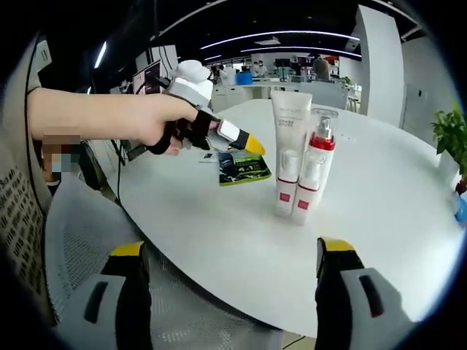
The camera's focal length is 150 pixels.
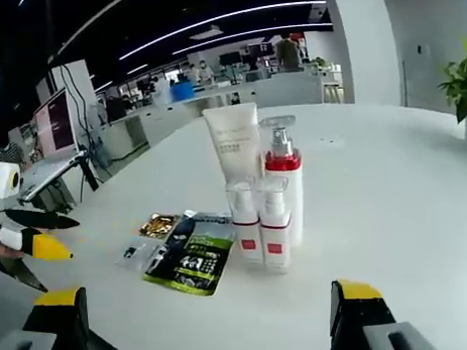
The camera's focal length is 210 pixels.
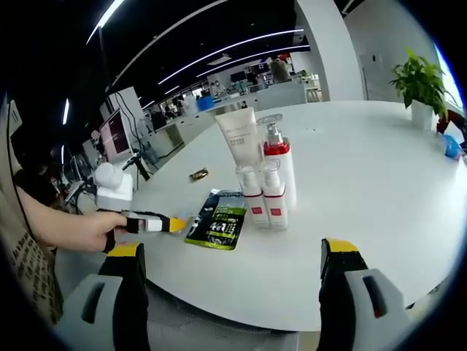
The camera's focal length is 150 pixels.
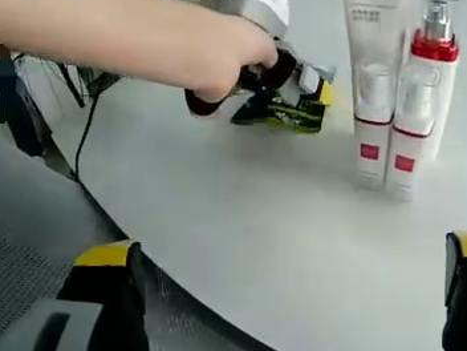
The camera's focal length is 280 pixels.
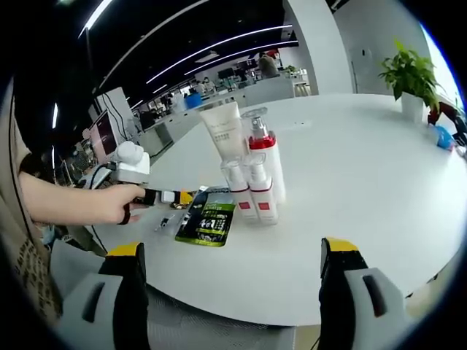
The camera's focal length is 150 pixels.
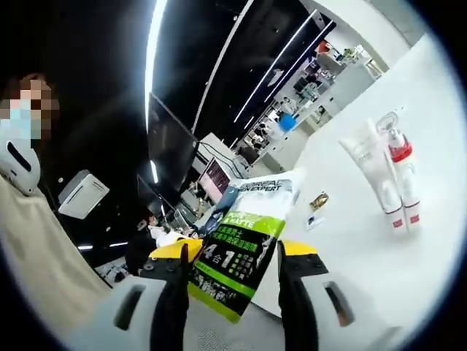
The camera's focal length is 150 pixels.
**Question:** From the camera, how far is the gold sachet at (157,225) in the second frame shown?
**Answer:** 1.2 ft.

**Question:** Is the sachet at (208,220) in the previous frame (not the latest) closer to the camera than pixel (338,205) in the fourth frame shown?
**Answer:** Nope.

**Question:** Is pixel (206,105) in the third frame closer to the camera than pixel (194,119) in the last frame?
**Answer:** Yep.

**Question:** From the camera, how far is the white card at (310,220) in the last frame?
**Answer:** 1.3 ft.

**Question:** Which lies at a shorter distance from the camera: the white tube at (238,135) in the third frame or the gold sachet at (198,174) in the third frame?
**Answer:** The white tube.

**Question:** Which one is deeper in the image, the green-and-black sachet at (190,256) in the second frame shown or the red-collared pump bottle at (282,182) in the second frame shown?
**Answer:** The green-and-black sachet.

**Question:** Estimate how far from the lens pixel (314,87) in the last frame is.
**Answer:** 11.4 ft.

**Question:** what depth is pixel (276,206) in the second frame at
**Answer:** 0.6 ft.

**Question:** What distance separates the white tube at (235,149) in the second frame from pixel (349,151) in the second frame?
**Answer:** 1.3 ft.

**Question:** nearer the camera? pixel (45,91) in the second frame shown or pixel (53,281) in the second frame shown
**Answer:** Pixel (53,281) in the second frame shown.

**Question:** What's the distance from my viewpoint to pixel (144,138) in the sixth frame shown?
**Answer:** 8.7 ft.

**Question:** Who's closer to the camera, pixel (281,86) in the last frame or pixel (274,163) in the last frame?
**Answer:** Pixel (274,163) in the last frame.

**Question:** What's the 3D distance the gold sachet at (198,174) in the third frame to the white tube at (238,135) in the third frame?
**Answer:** 1.0 ft.

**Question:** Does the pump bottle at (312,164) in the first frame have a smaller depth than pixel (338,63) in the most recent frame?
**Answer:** Yep.

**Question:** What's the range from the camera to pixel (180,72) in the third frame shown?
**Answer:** 13.7 ft.

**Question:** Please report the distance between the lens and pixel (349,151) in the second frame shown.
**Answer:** 1.6 ft.

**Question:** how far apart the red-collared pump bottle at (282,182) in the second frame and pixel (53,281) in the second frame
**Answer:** 1.4 ft.

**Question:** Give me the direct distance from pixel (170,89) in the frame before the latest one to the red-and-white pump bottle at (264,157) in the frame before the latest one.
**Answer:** 19.5 ft.

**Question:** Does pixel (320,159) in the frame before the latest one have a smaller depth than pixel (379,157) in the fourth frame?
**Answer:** Nope.

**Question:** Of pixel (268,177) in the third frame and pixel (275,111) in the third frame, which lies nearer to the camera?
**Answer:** Pixel (268,177) in the third frame.

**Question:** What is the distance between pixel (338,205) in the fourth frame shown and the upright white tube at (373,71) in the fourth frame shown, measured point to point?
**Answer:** 0.4 ft.

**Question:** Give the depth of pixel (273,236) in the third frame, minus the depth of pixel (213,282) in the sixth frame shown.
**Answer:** 0.4 ft.

